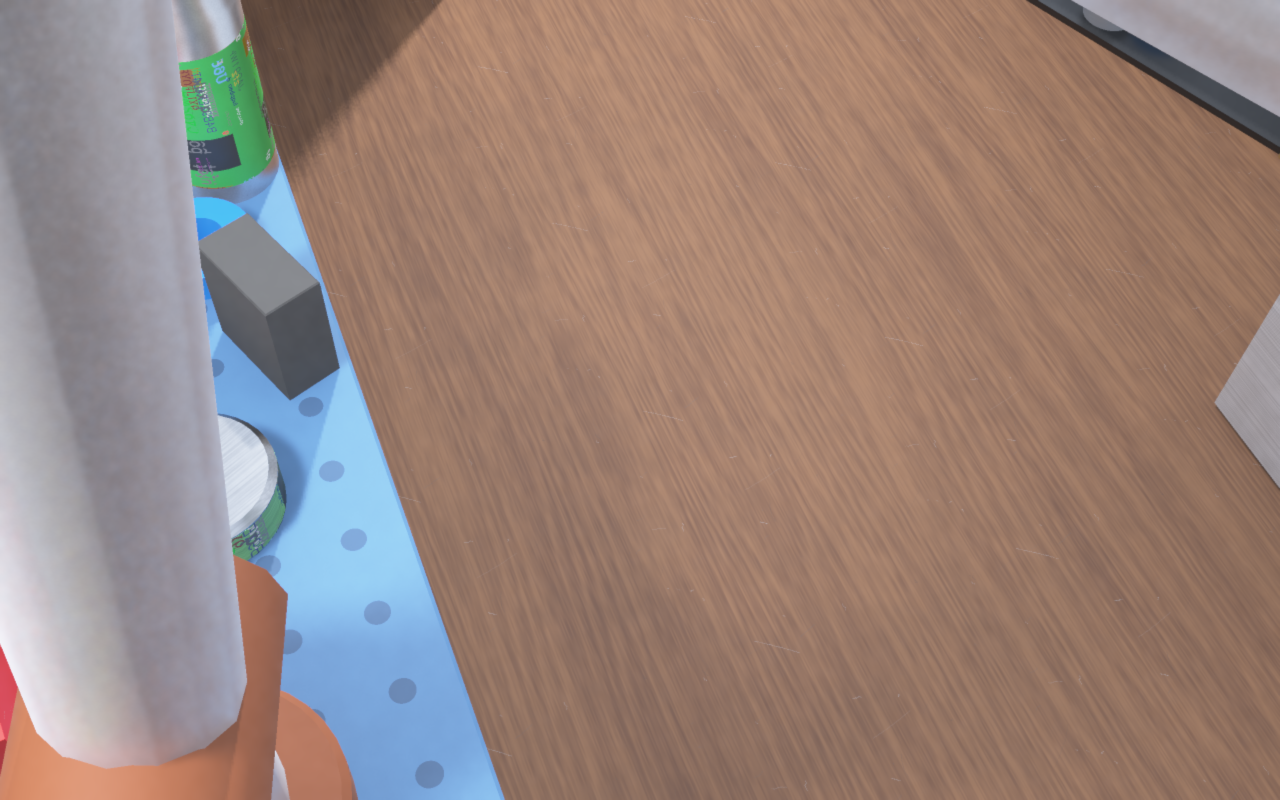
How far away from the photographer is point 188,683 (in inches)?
18.59

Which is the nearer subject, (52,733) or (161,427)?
(161,427)

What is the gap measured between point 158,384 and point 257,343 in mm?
455

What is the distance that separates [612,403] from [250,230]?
0.805 metres

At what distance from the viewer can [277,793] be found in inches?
24.37

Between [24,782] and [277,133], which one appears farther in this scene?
[277,133]

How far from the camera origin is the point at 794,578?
1.444 meters

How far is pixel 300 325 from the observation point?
0.777 m

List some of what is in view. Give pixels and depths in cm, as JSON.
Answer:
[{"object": "box", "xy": [268, 305], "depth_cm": 75.5}]

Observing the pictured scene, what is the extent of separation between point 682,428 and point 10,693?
0.947 m

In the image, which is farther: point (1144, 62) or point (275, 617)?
point (1144, 62)

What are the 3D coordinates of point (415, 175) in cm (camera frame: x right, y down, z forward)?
(-27.3, -27.3, 175.5)

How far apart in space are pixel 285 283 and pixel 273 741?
0.288 metres

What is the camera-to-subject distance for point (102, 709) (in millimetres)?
463

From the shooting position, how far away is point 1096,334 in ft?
5.377

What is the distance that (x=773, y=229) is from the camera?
1.719m

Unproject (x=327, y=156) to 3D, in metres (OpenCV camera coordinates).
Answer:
(-0.383, -0.299, 1.769)

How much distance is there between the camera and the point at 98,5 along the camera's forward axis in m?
0.260
